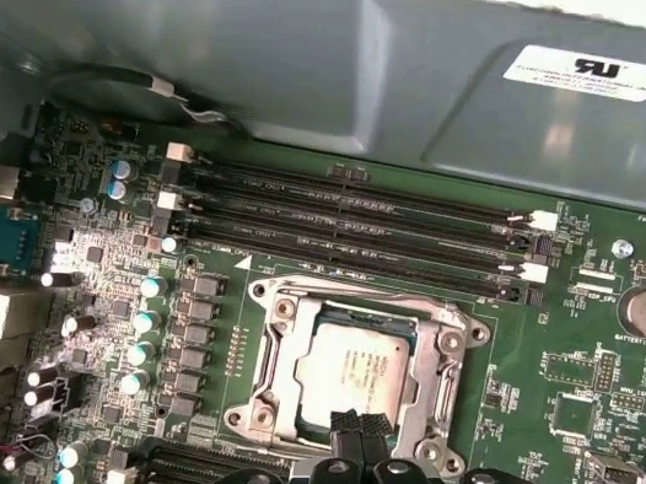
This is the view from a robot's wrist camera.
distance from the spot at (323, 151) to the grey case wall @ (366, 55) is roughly 99 mm
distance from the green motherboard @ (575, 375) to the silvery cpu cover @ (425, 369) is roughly 64 mm
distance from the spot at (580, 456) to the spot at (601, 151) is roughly 132 mm
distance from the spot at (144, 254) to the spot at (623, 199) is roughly 201 mm
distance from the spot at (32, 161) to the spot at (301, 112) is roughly 125 mm
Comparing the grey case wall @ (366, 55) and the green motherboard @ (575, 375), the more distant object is the green motherboard.
